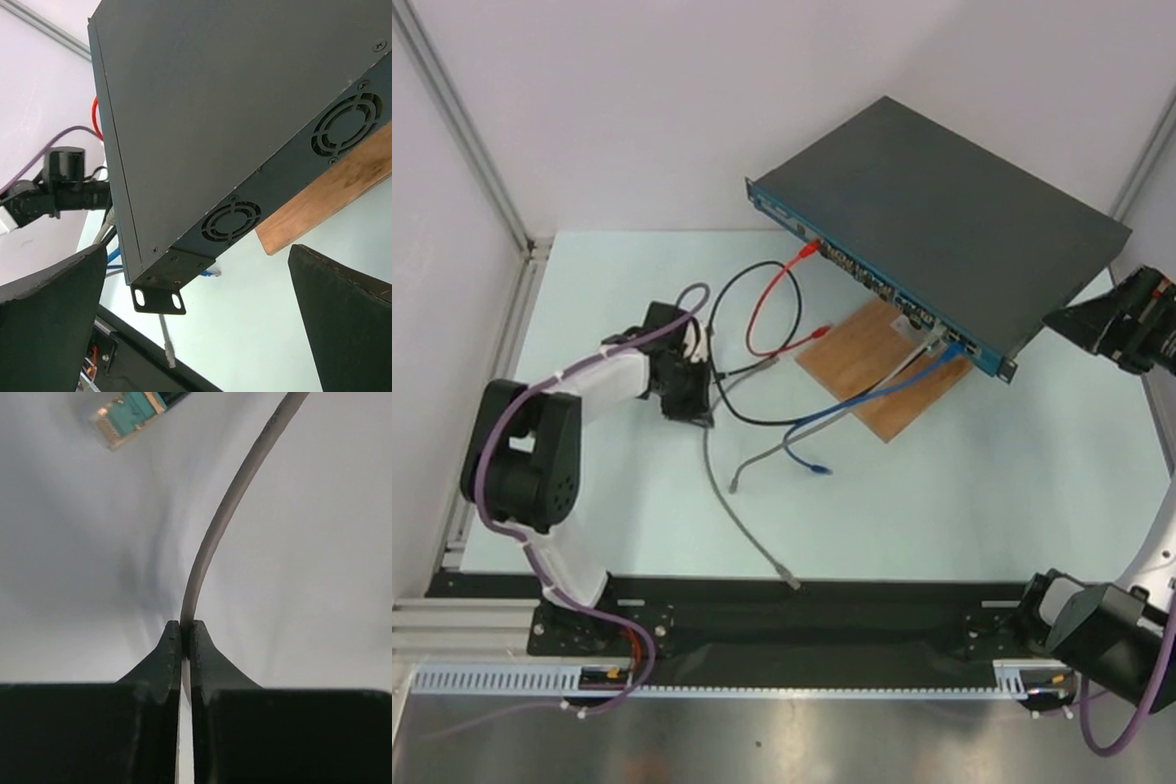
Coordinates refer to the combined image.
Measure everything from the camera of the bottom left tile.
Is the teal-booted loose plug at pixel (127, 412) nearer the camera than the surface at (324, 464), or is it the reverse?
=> the teal-booted loose plug at pixel (127, 412)
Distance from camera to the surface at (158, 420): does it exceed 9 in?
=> no
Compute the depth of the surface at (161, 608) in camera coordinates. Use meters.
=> 0.159 m
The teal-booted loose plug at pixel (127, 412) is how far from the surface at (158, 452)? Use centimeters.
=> 1.8 cm
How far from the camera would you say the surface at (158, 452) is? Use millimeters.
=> 124 mm
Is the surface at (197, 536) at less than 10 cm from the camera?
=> no
